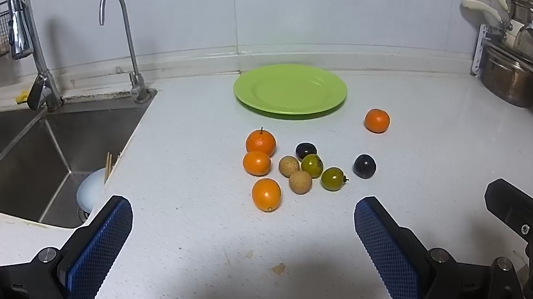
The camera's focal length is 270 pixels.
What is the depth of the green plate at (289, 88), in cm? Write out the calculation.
True span ≈ 21.3 cm
Edges: (233, 91), (347, 91)
Span in the image = 347 − 233 = 114 px
Distance = focal length × true span / span in the image = 270 × 21.3 / 114 = 50.4 cm
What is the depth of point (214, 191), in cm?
31.6
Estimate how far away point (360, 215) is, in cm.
10.1
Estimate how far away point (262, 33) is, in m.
0.590
